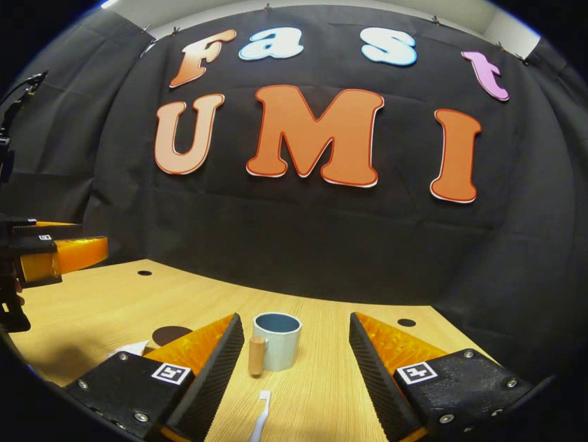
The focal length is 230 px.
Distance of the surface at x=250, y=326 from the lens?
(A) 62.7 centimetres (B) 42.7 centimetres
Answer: (B)
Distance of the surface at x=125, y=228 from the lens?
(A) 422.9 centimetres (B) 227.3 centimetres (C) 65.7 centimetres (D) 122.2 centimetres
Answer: (C)
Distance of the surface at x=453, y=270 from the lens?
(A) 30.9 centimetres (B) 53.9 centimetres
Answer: (B)
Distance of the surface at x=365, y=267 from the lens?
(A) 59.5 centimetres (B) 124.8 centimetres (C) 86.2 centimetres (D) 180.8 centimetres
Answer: (A)
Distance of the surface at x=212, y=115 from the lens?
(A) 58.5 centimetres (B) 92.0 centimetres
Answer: (A)
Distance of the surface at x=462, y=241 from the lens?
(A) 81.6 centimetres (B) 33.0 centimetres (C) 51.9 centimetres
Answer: (C)
